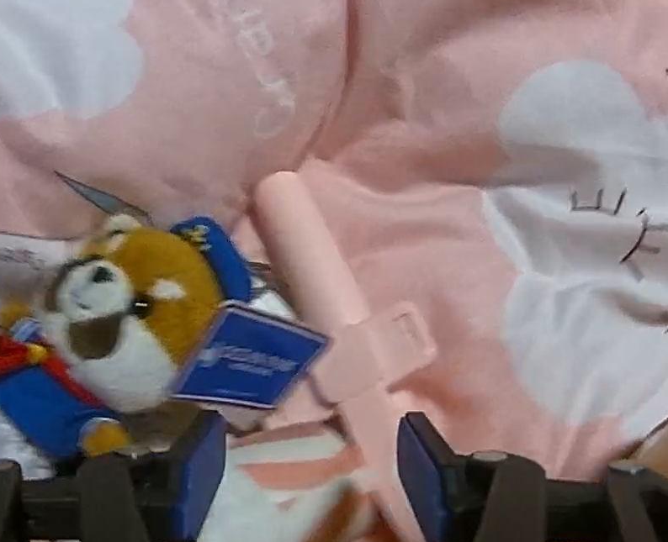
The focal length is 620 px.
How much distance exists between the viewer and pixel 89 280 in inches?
7.55

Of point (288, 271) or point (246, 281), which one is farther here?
point (288, 271)

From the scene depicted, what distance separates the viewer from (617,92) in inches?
10.57

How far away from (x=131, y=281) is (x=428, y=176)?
0.158 metres

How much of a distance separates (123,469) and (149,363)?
100 millimetres

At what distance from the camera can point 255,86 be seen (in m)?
0.255

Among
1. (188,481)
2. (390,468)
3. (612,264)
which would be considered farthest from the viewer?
(612,264)

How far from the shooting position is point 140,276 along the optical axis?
0.198m

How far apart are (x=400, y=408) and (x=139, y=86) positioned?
0.511 feet

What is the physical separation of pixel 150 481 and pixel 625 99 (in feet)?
0.874

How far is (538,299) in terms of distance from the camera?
0.864 feet

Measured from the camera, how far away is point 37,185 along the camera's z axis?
0.210 meters

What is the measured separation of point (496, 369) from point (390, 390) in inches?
1.76

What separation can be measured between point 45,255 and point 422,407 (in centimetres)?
15.4

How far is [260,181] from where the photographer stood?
0.281 m

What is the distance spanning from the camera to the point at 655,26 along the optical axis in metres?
0.275

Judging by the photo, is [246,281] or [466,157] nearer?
[246,281]

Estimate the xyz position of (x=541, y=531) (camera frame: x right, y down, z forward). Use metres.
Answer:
(0.026, 0.033, 0.072)

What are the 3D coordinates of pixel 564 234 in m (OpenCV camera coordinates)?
(0.105, -0.017, 0.276)

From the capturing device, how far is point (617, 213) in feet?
0.902

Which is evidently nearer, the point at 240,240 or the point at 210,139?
the point at 210,139

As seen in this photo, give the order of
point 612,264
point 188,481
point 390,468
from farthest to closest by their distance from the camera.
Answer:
point 612,264 > point 390,468 > point 188,481

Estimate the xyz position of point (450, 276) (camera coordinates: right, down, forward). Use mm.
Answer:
(50, 2, 273)
